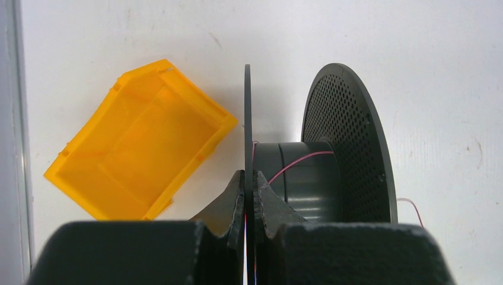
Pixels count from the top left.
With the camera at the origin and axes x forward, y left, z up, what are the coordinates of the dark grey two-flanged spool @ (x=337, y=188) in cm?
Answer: (16.8, -5.4, -2.8)
